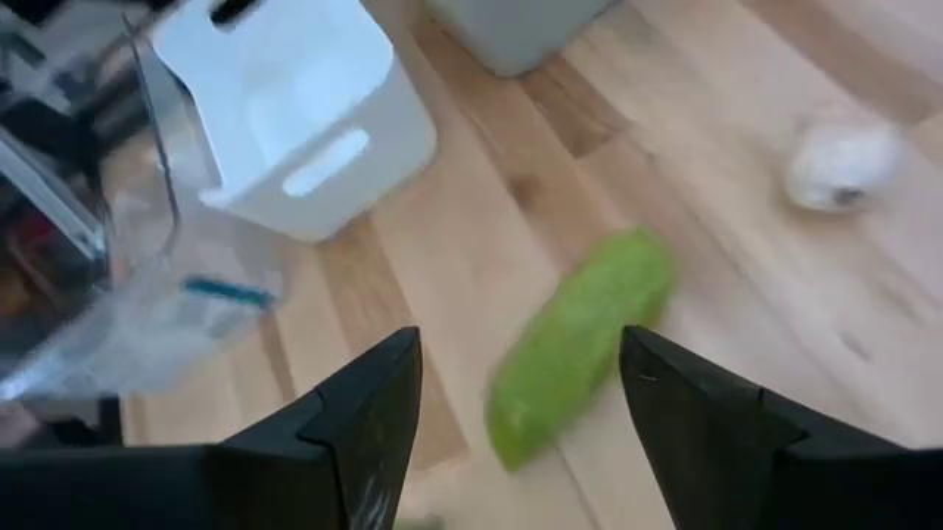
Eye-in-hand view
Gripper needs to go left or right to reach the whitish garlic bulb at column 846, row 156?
Right, that's it.
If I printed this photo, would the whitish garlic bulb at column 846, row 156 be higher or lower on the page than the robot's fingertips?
In the photo, the whitish garlic bulb at column 846, row 156 appears higher than the robot's fingertips.
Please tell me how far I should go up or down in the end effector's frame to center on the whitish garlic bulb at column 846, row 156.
The gripper should go 30 mm up.
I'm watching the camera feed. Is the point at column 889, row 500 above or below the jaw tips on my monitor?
The point at column 889, row 500 appears below the jaw tips in the image.
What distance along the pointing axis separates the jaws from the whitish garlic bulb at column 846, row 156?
Still 107 mm.
